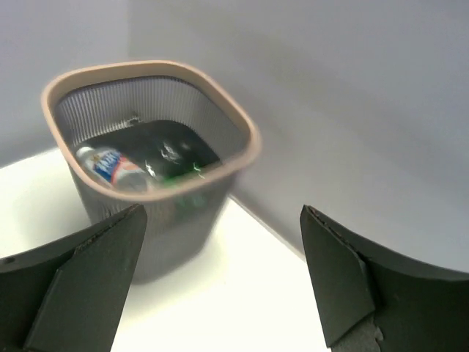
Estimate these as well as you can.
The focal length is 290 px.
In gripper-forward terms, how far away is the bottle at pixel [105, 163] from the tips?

Looks like 8.4 in.

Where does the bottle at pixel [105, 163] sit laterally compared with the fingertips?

For the bottle at pixel [105, 163]: 7.6 in left.

